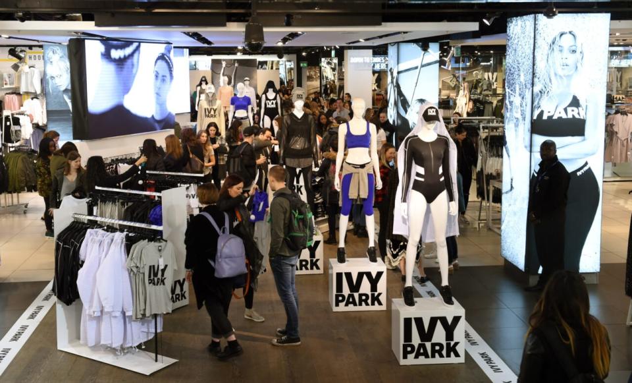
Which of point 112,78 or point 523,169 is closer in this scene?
point 523,169

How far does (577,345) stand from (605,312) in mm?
4471

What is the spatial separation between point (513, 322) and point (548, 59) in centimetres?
285

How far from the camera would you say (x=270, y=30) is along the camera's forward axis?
443 inches

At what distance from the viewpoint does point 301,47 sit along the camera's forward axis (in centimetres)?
2442

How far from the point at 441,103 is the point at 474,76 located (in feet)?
4.32

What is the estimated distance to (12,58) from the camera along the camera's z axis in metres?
17.9

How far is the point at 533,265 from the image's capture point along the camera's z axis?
27.5ft

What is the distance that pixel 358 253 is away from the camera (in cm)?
977

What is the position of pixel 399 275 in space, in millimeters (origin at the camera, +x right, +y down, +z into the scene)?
(1019, 1015, 8977)

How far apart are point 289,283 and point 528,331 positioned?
309 cm

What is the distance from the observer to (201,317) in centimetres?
744

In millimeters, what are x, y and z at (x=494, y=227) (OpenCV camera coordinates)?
(2773, 564, 11516)

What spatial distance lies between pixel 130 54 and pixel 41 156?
3.65 m

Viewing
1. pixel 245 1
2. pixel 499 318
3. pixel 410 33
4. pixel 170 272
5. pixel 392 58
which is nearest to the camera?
pixel 170 272

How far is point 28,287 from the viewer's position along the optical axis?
338 inches

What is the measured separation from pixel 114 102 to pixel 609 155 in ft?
34.4

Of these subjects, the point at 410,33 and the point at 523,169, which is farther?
the point at 410,33

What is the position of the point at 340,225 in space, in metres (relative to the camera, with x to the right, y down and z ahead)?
(0.26, 0.36, 7.84)

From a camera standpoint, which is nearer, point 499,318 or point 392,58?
point 499,318

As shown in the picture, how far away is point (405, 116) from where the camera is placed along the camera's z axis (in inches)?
655

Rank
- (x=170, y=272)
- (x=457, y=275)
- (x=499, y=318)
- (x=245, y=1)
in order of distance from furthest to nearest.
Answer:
(x=245, y=1) → (x=457, y=275) → (x=499, y=318) → (x=170, y=272)

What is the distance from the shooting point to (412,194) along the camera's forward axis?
6223mm
